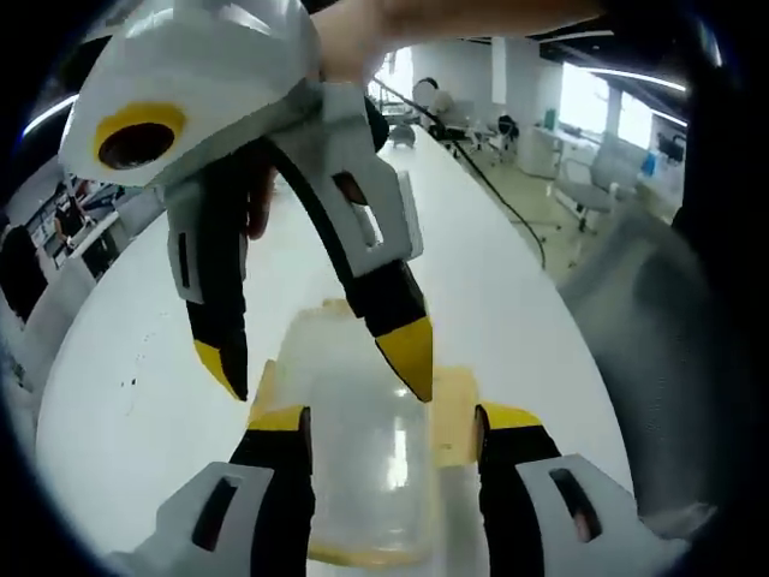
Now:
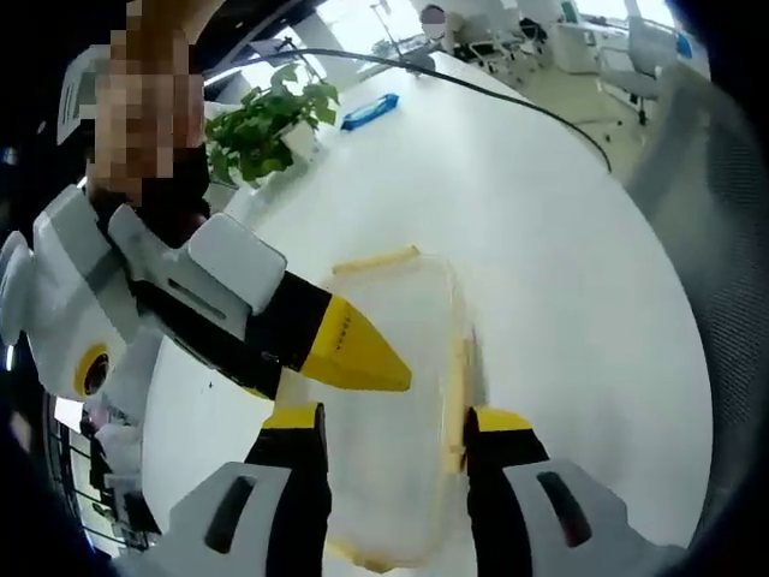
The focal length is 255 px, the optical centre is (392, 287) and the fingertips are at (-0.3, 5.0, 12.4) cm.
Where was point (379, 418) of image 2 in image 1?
[351, 426]
